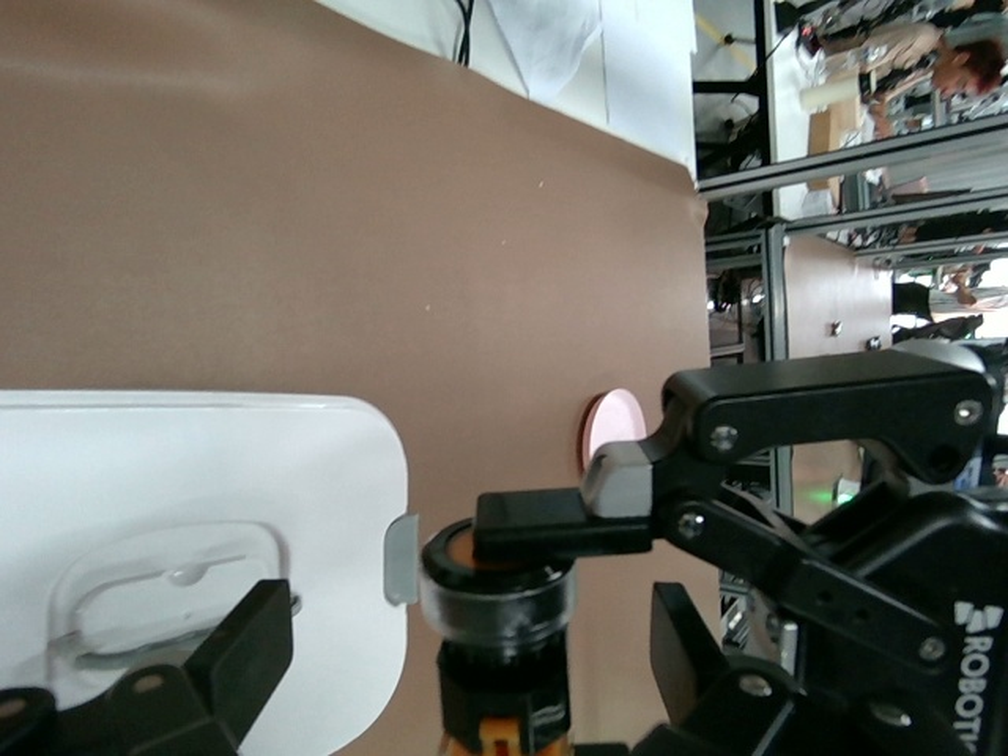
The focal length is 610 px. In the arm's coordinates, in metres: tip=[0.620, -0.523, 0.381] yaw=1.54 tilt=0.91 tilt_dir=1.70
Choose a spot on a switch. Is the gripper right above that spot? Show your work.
Switch: pixel (492, 607)
Going straight down, the gripper lands at: (132, 525)
Gap right in the picture ≈ 0.013 m
Gap up in the picture ≈ -0.002 m
Picture right, in the arm's axes = (cos(yaw), sin(yaw)) = (cos(1.54), sin(1.54)) = (0.031, 1.000)
Picture up, in the arm's axes = (-sin(yaw), cos(yaw)) = (-1.000, 0.031)
Move = gap right · picture right + gap up · picture up = 0.013 · (0.031, 1.000) + (-0.002) · (-1.000, 0.031) = (0.002, 0.013) m
Target = tip + move = (0.620, -0.523) + (0.002, 0.013) = (0.622, -0.510) m
Distance to move = √(0.002² + 0.013²) = 0.013 m
Lined up (within 0.02 m)? 0.013 < 0.02, so yes
